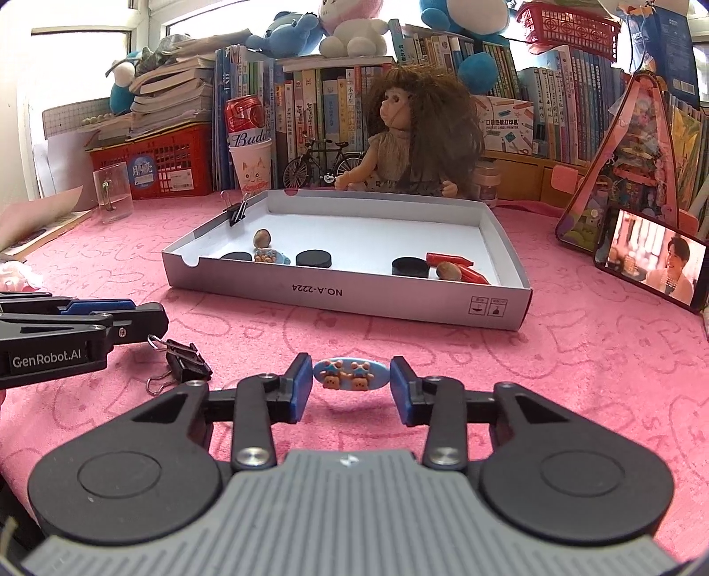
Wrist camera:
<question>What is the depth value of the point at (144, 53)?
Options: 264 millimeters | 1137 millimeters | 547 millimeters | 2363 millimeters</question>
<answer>547 millimeters</answer>
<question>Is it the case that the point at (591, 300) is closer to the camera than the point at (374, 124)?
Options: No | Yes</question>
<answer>Yes</answer>
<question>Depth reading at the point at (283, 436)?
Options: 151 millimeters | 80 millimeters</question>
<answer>151 millimeters</answer>
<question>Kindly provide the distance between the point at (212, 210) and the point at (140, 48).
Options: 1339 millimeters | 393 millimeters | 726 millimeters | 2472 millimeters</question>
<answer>726 millimeters</answer>
